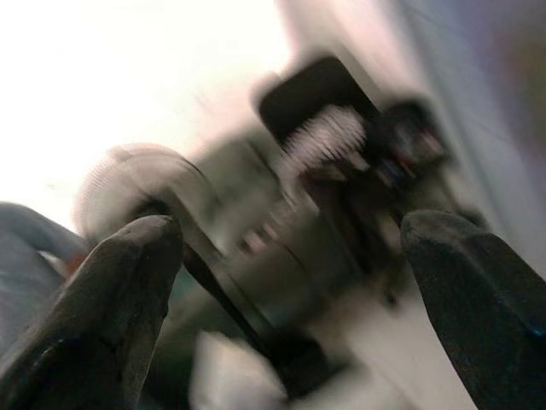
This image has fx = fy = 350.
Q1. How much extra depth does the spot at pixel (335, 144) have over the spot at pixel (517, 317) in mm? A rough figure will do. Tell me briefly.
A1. Just about 979 millimeters.

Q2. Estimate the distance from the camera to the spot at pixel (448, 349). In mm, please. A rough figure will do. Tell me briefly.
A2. 83 millimeters from the camera.

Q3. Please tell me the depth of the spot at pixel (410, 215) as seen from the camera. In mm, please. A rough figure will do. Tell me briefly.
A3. Roughly 101 millimeters from the viewpoint.

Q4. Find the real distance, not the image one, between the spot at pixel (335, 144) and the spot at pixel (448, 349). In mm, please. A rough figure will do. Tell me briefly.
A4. That's roughly 989 millimeters.

